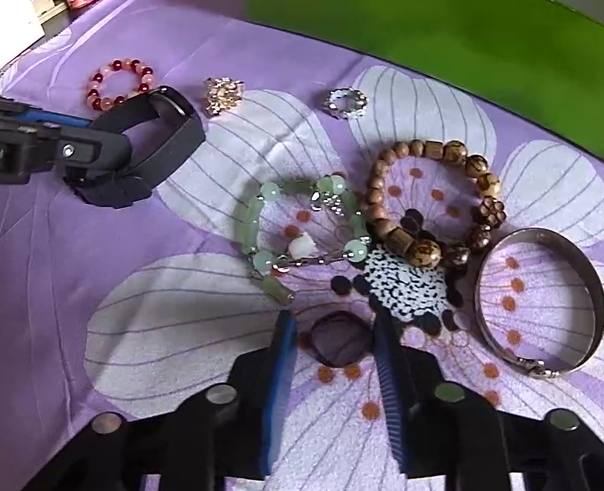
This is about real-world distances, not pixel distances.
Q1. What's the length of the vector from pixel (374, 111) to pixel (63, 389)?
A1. 196 mm

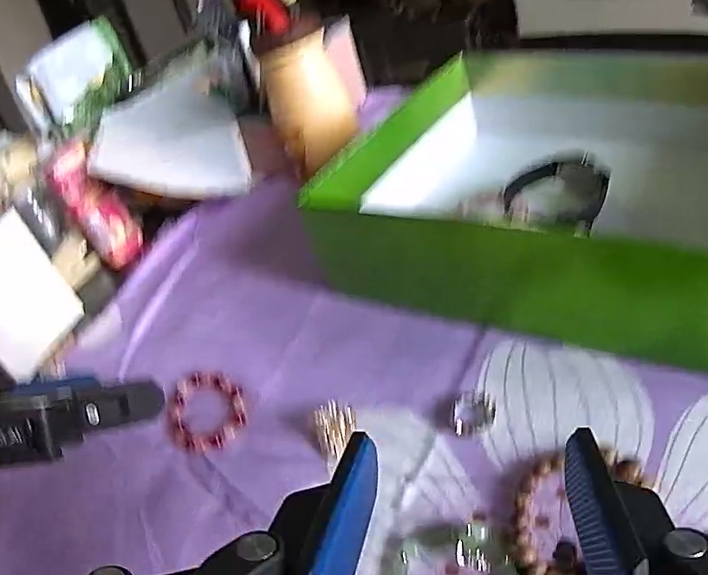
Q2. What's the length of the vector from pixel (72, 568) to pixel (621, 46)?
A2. 1926 mm

